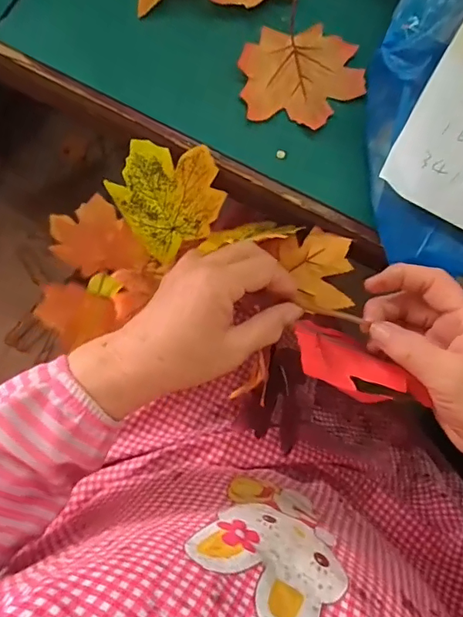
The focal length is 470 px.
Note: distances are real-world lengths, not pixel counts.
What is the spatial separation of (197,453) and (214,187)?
20.8 cm

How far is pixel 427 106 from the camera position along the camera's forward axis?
0.958 feet

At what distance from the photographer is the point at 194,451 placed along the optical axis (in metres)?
0.378

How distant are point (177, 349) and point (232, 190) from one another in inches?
5.57

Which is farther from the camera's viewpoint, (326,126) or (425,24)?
(326,126)

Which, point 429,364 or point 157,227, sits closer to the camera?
point 429,364

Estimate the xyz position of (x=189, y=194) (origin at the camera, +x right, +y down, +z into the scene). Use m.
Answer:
(-0.031, -0.083, 0.347)

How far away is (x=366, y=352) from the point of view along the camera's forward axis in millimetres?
317

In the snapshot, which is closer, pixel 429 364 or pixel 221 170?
pixel 429 364

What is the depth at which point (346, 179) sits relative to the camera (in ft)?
1.121

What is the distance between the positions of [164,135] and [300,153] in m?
0.101

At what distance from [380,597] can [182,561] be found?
0.395ft

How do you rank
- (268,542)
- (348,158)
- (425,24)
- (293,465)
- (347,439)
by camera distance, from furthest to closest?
1. (347,439)
2. (293,465)
3. (348,158)
4. (425,24)
5. (268,542)

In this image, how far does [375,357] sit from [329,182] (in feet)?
0.428

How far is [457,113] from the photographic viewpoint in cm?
29.0

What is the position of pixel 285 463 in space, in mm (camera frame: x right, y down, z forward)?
(45, 130, 396)

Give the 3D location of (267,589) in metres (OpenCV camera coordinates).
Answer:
(0.017, 0.130, 0.219)

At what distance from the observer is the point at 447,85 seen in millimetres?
286

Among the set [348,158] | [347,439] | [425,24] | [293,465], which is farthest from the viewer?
[347,439]

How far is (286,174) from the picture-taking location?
1.144 ft

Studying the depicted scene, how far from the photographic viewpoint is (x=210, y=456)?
0.378 metres

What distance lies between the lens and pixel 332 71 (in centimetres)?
36.0

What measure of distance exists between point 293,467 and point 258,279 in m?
0.195
